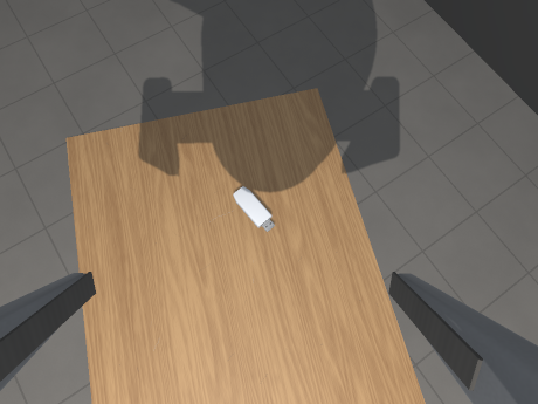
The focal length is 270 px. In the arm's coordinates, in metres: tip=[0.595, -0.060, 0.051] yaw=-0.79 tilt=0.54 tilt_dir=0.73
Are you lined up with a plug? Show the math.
Plug: at (253, 209)
Spot straight below the gripper: (248, 284)
Gap right in the picture ≈ 0.003 m
Gap up in the picture ≈ 0.057 m
Picture right, in the arm's axes = (cos(yaw), sin(yaw)) = (cos(-0.79), sin(-0.79)) = (0.704, -0.710)
Picture up, in the arm's axes = (-sin(yaw), cos(yaw)) = (0.710, 0.704)
Move = gap right × picture right + gap up × picture up = 0.003 × (0.704, -0.710) + 0.057 × (0.710, 0.704) = (0.043, 0.038) m
Goal = tip + move = (0.595, -0.060) + (0.043, 0.038) = (0.638, -0.022) m
Length of the move = √(0.043² + 0.038²) = 0.057 m
Lined up (within 0.02 m)? 0.057 ≥ 0.02, so no
